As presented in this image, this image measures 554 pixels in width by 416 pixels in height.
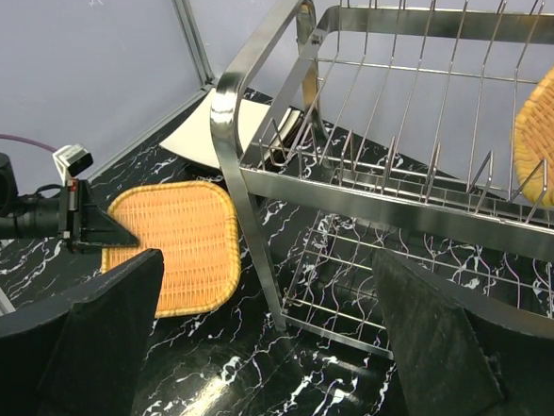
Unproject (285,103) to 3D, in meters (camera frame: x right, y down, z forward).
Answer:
(0.008, -0.098, 0.348)

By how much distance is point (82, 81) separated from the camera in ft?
2.598

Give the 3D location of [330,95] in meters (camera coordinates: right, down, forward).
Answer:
(0.112, -0.236, 0.777)

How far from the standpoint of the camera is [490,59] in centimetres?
51.1

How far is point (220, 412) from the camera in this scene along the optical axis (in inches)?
20.14

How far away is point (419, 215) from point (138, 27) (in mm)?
823

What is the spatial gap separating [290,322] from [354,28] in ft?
1.282

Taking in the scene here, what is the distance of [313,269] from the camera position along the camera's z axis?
0.625 meters

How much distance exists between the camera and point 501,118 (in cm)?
55.9

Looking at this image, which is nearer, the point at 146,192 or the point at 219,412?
the point at 219,412

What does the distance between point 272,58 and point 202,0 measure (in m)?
0.215

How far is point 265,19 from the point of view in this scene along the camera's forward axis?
0.311m

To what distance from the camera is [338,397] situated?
50.5 cm

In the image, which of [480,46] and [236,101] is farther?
[480,46]

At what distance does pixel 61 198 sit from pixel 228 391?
0.360 m

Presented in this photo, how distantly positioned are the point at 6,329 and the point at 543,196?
26.2 cm

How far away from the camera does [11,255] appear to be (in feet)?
2.394

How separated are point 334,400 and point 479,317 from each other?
0.489 metres

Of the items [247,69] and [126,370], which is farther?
[247,69]

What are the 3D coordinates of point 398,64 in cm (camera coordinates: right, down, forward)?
(20.1, -23.8, 61.3)

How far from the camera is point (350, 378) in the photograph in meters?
0.517

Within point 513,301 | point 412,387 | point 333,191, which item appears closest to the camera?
point 412,387

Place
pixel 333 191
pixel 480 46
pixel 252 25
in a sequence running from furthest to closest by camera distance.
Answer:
pixel 252 25, pixel 480 46, pixel 333 191
